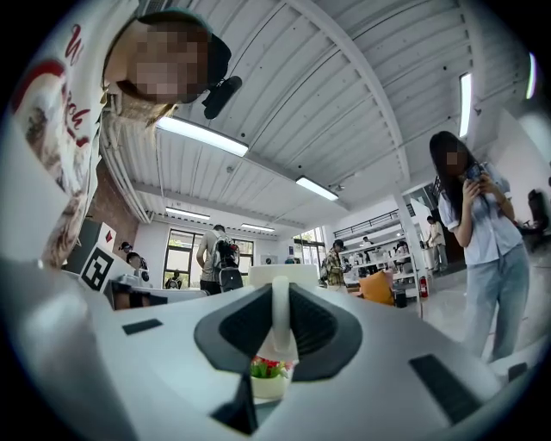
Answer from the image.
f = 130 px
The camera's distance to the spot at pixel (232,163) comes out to 7.4ft.
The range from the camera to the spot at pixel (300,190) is 10.5ft.
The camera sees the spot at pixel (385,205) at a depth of 19.0ft.
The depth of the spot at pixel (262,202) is 11.9ft.
